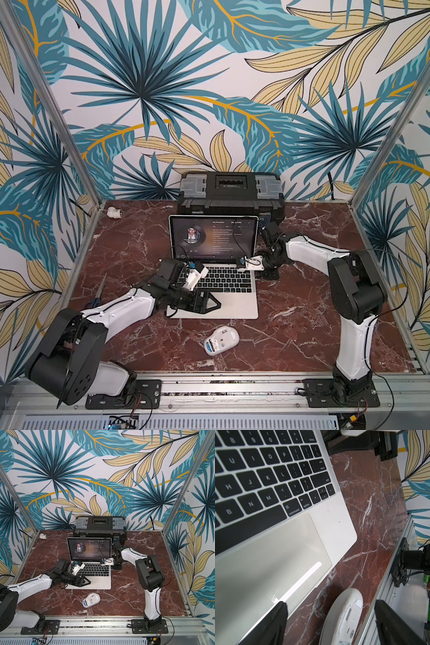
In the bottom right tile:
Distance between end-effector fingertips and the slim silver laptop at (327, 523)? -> 117 millimeters.
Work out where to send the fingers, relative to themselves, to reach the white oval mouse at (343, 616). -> 16 millimeters to the right, 72 millimeters down, 36 millimeters forward.
